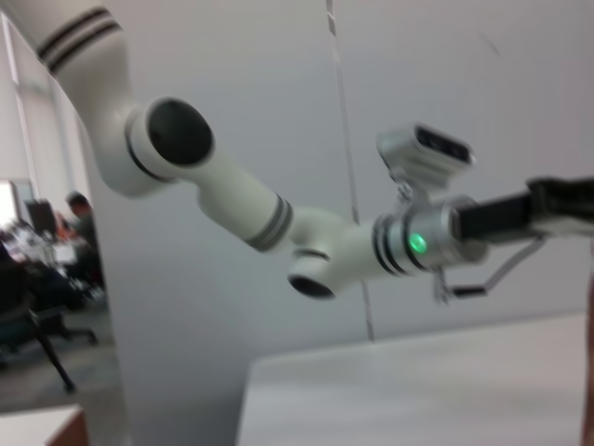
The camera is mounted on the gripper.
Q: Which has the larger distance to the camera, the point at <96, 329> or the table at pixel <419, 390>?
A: the point at <96, 329>
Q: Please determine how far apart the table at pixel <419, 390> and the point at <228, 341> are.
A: 33.6 centimeters
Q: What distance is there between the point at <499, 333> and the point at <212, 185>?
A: 54.3 centimeters
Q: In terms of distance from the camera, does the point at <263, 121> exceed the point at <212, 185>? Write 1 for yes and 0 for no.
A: 1
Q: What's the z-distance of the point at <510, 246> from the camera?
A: 89.6 centimeters
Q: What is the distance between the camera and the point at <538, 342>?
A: 78.0 centimeters
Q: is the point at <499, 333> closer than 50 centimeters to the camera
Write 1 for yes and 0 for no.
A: 0
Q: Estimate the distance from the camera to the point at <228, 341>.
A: 88.8 centimeters
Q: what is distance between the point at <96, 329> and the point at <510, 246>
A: 381.5 centimeters
